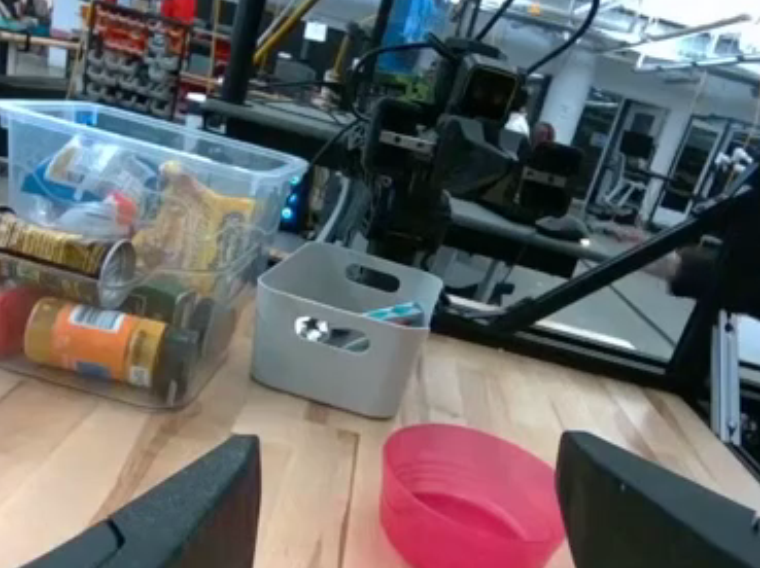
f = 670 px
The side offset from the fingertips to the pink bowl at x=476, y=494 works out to 2.8 inches right.
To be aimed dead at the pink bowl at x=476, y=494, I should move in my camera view down.
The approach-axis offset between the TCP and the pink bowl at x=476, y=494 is 11.3 inches.
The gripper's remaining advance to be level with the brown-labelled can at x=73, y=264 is 13.4 inches.
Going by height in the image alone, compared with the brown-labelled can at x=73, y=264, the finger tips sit lower.
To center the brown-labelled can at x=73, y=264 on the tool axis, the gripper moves 7.8 inches left and 1.8 inches down.
